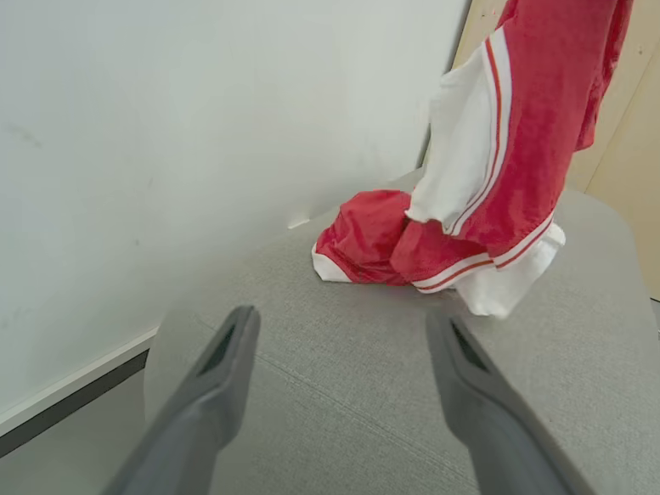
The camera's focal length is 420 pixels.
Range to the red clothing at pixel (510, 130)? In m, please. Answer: 0.293 m.
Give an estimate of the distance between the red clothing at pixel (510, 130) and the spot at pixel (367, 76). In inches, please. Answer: 33.3 in.
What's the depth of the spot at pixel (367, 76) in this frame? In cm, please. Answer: 106.6 cm.
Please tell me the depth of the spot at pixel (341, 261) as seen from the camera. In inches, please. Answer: 18.3 in.
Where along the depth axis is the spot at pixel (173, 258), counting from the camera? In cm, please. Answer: 72.9 cm.
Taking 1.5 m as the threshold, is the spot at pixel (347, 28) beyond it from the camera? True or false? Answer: False.
